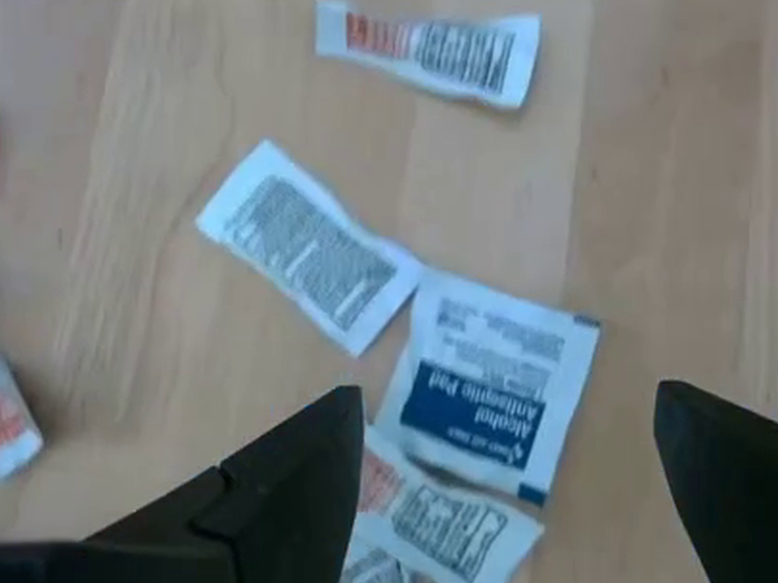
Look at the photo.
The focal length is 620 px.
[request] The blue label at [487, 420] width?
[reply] 1.7 cm
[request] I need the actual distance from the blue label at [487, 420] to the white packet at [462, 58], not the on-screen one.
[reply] 10.0 cm
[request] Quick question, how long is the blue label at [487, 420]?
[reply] 3.4 cm
